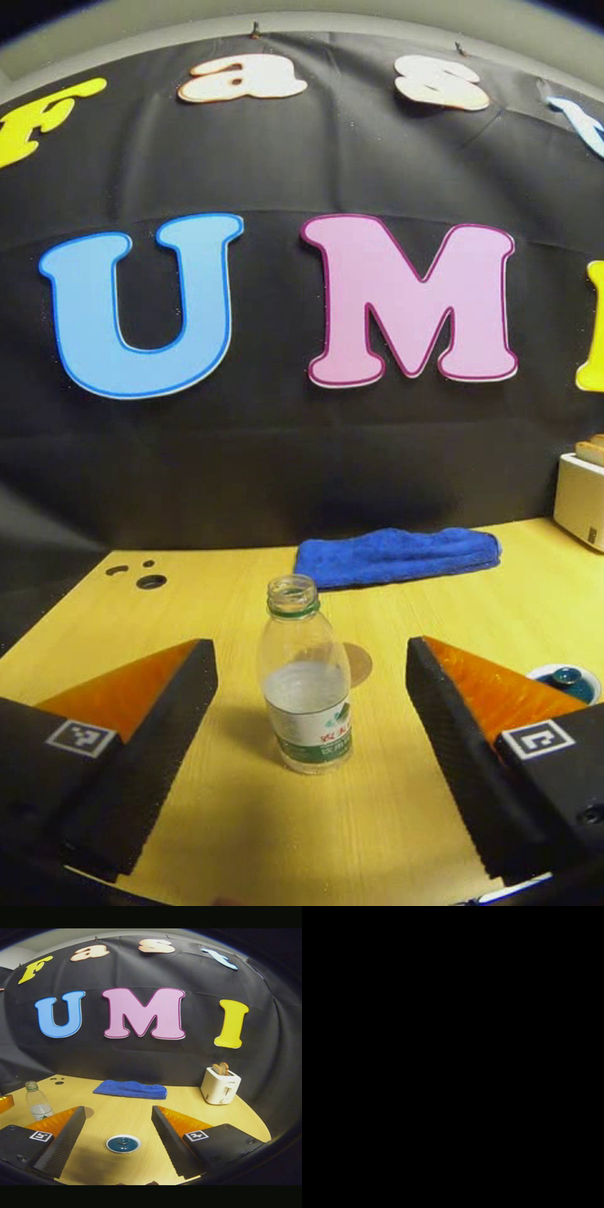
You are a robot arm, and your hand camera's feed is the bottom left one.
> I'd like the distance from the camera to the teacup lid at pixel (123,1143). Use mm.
That's 308 millimetres.
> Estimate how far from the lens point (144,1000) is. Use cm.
Approximately 58.6 centimetres.
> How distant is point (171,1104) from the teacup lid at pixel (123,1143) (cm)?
Just about 32.7 centimetres.
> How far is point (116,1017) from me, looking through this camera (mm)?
Roughly 604 millimetres from the viewpoint.
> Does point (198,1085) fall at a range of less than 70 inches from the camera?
Yep
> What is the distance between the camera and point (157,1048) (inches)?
Roughly 26.0 inches.
